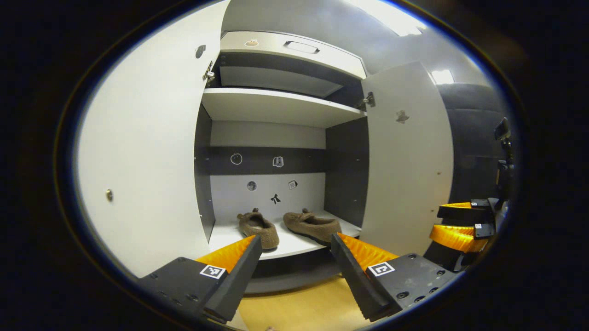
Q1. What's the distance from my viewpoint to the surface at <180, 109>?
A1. I'd say 15.0 cm.

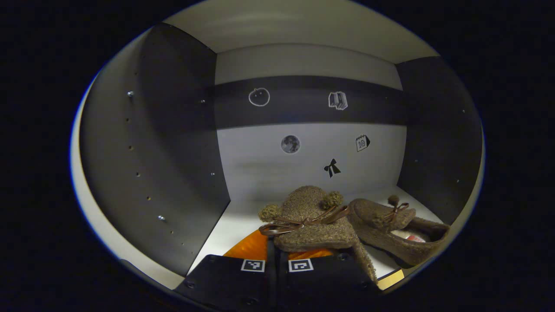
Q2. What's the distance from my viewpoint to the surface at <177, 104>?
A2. I'd say 14.8 cm.

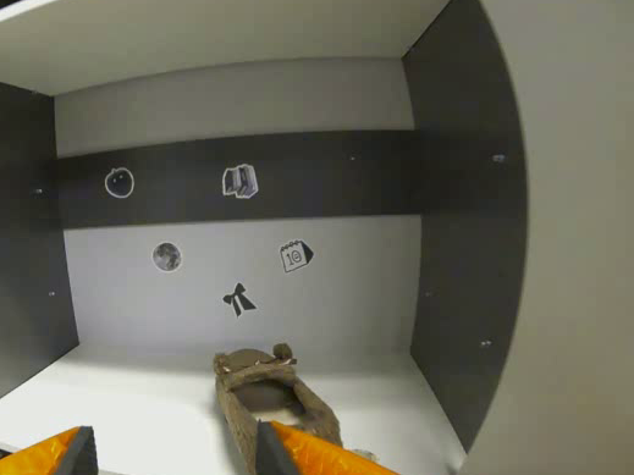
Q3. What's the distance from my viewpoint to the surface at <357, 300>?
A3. I'd say 51.3 cm.

